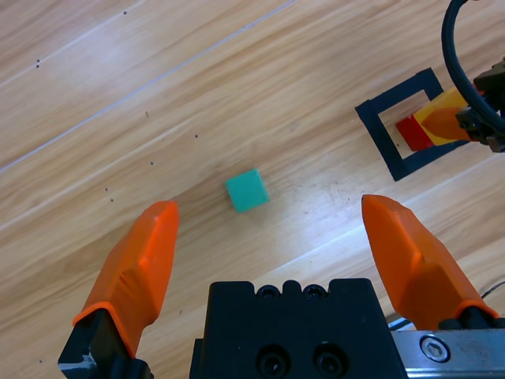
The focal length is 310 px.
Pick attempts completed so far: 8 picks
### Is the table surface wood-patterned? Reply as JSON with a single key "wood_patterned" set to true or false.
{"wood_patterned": true}

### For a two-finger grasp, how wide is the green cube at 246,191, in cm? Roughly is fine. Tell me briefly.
4 cm wide.

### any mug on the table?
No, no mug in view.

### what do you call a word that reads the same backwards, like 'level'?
A palindrome.

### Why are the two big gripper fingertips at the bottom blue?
They're orange, not blue.

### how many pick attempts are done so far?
8 picks have been completed so far.

